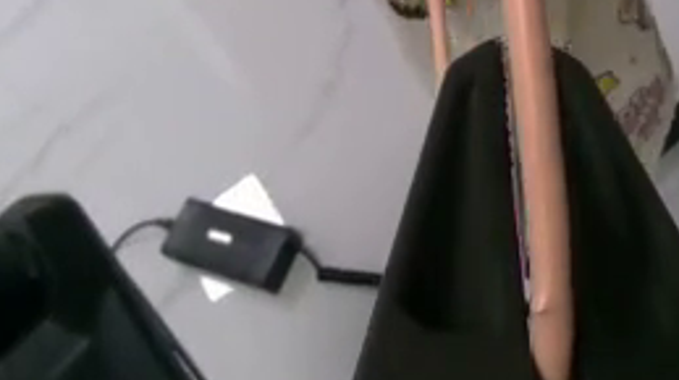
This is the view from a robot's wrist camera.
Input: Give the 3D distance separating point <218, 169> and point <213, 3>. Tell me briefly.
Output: Straight line: 0.37 metres.
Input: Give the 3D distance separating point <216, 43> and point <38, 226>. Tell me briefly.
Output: Straight line: 1.02 metres.
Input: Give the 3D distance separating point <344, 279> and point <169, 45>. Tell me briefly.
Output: Straight line: 0.61 metres.
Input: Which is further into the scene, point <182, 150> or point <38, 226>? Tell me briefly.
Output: Looks like point <182, 150>.
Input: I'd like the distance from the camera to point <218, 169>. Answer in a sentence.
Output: It's about 1.44 metres away.
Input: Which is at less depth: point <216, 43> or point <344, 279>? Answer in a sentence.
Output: Point <344, 279> sits closer.
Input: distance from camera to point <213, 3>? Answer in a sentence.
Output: Its depth is about 1.62 metres.
